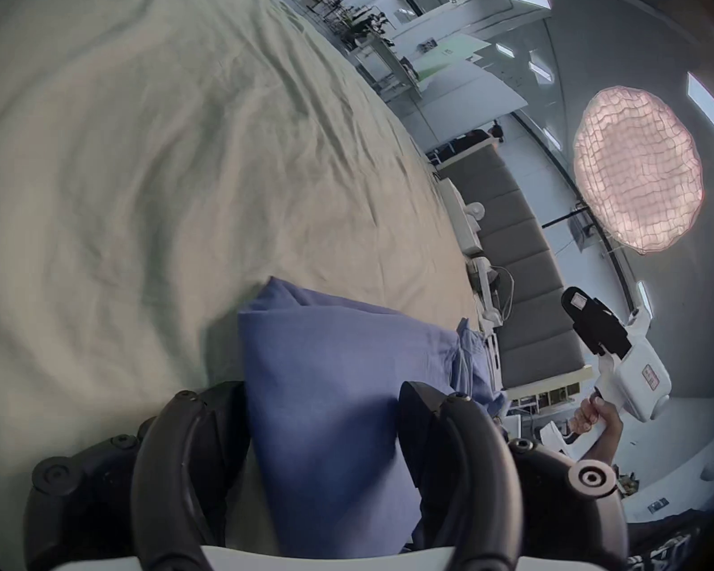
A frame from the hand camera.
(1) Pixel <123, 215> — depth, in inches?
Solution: roughly 2.7 inches
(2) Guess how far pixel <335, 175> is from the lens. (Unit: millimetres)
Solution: roughly 233 millimetres
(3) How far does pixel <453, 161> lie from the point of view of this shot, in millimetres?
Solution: roughly 1210 millimetres
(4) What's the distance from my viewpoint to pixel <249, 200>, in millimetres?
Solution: roughly 132 millimetres
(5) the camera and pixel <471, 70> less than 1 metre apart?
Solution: no
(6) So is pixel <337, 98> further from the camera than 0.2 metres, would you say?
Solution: yes
